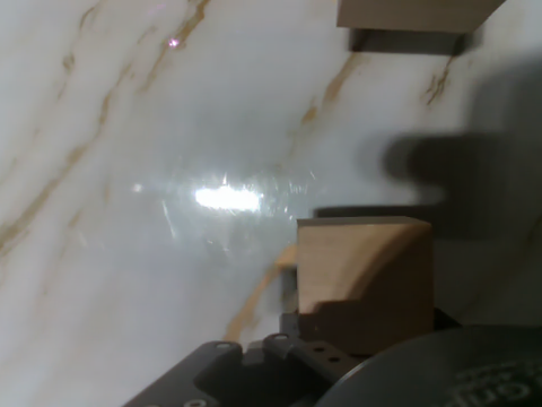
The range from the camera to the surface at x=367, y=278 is 19.1 centimetres.
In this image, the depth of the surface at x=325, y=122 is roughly 28.8 centimetres.
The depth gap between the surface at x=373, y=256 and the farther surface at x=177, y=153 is 10.3 centimetres.
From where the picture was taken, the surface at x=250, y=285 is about 29.3 centimetres away.
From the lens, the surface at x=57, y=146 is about 29.8 centimetres away.
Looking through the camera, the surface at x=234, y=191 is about 29.2 centimetres away.
